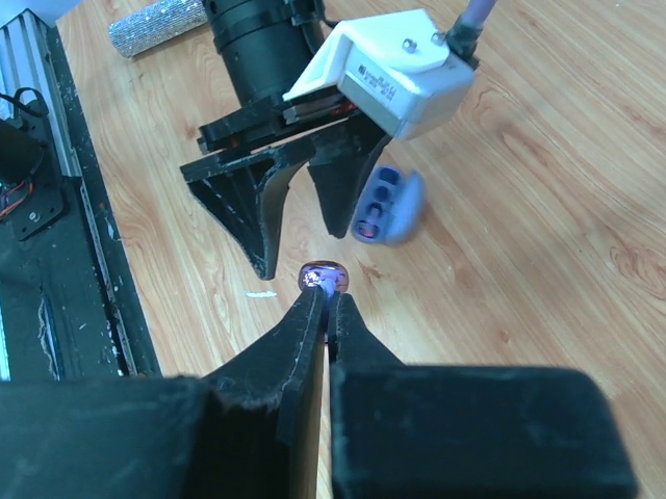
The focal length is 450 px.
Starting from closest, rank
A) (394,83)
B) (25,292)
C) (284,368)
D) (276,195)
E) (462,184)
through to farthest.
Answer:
(284,368), (394,83), (276,195), (462,184), (25,292)

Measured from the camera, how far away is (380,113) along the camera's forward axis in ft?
0.589

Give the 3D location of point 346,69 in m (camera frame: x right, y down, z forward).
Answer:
(0.006, -0.074, 0.183)

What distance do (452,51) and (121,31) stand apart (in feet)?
1.593

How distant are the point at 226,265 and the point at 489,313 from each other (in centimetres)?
23.1

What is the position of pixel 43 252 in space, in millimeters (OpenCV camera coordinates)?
(-315, 3, 492)

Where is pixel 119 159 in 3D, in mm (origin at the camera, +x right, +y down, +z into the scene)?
(-240, -101, 507)

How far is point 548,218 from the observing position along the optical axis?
1.077 feet

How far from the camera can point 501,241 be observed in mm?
335

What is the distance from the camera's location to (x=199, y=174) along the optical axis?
0.246m

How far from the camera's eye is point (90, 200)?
506 millimetres

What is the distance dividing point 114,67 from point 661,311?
0.630 m

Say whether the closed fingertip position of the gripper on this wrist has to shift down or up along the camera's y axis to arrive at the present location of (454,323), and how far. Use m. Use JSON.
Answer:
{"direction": "down", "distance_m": 0.038}

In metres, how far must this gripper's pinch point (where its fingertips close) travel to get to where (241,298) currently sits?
0.257

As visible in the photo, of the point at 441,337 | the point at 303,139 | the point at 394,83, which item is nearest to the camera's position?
the point at 394,83

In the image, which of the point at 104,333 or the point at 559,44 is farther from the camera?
the point at 104,333

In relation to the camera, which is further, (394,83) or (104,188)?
(104,188)

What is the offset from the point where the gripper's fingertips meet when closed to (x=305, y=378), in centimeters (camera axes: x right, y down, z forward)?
(-0.4, 0.6, -7.0)

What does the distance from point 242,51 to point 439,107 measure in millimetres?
109

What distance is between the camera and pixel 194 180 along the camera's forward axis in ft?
0.829

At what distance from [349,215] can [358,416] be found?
0.284 meters

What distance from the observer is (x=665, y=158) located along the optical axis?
0.314 metres

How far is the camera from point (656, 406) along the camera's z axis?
0.269 metres

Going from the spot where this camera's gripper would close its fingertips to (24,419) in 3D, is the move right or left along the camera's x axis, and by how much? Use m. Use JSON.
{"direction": "left", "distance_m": 0.021}

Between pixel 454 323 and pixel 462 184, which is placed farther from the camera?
pixel 462 184

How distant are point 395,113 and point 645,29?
12.48 inches

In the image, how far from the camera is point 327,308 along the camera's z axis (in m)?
0.125
